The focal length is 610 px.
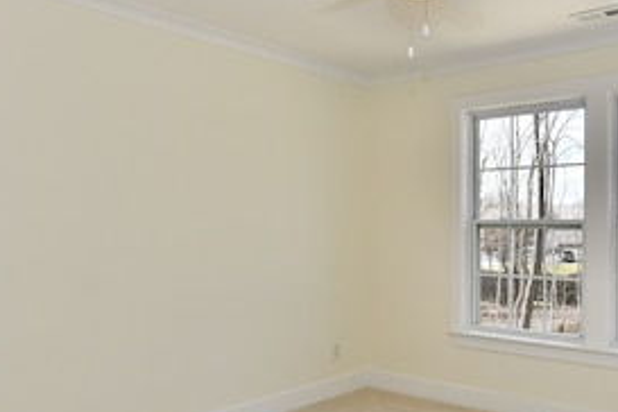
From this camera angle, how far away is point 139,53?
11.8ft

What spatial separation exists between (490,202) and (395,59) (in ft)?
3.91

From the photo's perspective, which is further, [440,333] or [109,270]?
[440,333]

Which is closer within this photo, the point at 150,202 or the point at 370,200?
the point at 150,202

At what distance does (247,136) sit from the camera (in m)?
4.04

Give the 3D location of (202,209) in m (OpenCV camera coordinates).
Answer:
(-0.58, 0.03, 3.83)

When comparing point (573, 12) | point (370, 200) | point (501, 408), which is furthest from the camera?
point (370, 200)

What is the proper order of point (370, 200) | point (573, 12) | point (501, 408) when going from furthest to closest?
point (370, 200)
point (501, 408)
point (573, 12)

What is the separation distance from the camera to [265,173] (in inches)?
163

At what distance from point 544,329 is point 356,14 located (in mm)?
2313

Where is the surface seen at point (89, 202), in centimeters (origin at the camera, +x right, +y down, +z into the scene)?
(-105, 0, 341)

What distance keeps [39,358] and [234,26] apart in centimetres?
204

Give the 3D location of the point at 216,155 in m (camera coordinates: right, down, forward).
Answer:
(-0.50, -0.29, 3.88)

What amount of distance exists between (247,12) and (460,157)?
5.51ft

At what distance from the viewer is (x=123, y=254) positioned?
139 inches

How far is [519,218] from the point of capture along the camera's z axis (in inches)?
157

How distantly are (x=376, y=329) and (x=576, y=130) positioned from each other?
2126mm

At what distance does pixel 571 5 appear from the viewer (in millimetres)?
3023

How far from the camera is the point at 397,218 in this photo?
459cm

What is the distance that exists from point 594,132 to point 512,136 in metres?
0.68

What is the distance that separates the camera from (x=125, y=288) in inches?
139

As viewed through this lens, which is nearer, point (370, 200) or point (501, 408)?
point (501, 408)

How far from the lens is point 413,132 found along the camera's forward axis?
14.7 ft
